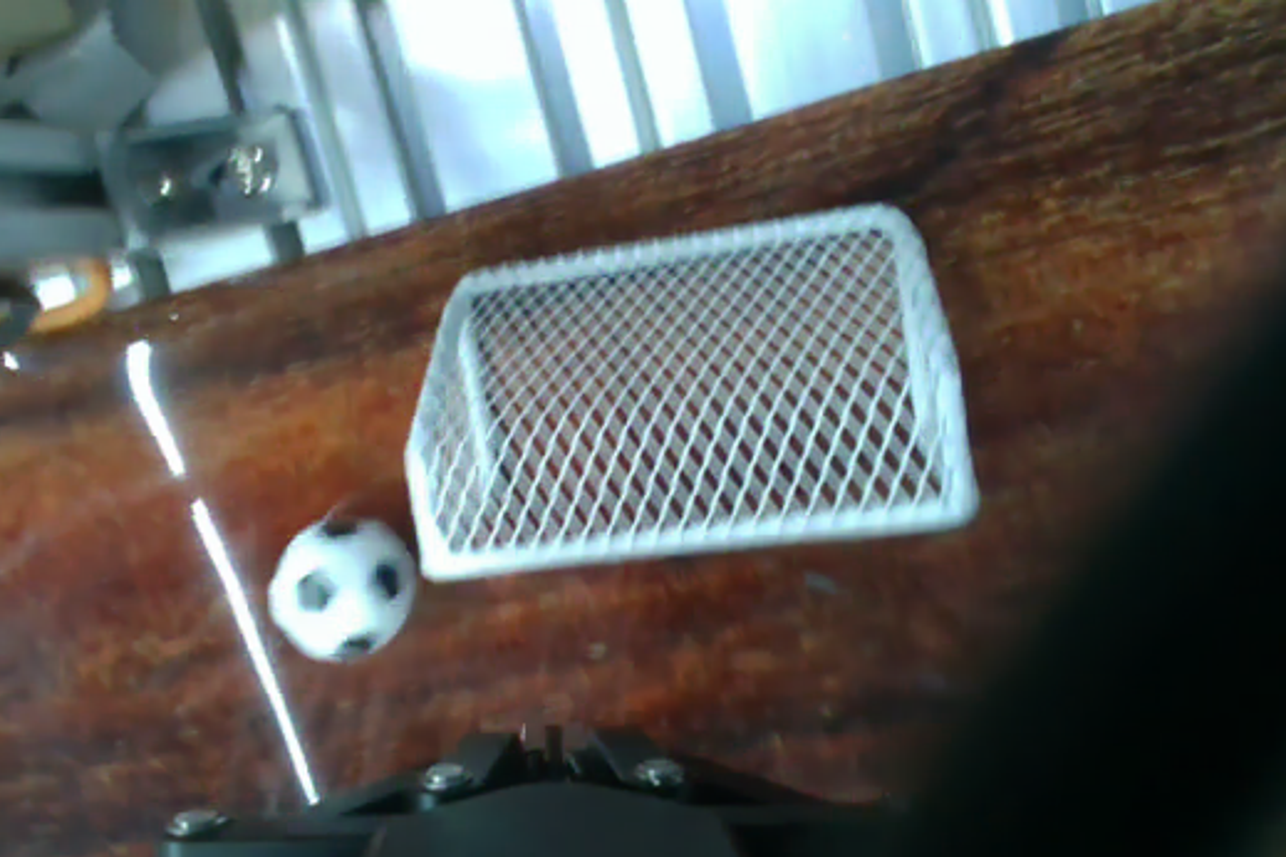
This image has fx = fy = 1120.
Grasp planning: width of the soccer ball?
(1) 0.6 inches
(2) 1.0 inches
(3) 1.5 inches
3
